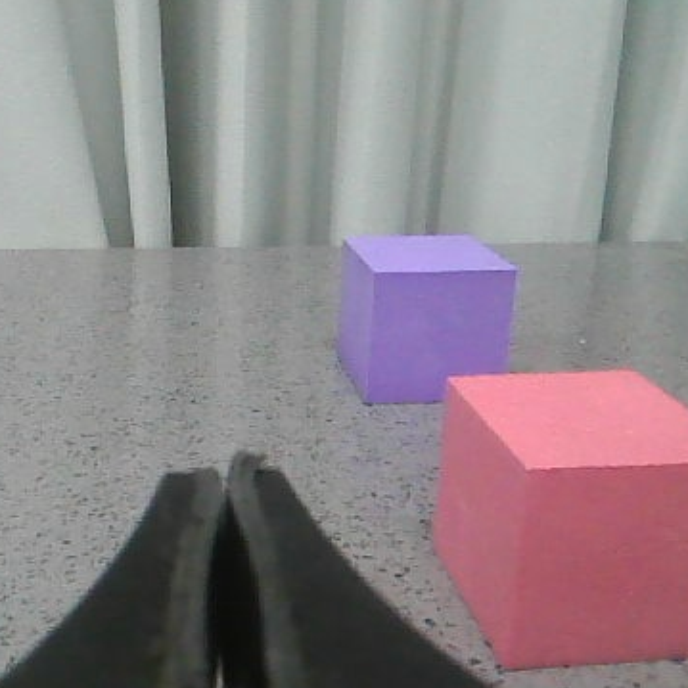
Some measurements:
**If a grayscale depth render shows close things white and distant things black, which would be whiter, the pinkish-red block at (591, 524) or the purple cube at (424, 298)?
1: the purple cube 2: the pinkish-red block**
2

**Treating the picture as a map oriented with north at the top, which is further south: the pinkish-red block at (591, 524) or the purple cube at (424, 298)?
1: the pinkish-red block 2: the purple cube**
1

